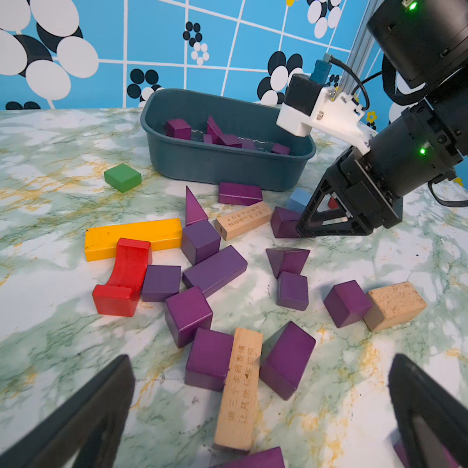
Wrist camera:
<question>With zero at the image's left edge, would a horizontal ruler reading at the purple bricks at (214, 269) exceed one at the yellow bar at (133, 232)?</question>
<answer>yes</answer>
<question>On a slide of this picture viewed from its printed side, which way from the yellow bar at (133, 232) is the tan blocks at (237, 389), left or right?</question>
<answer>right</answer>
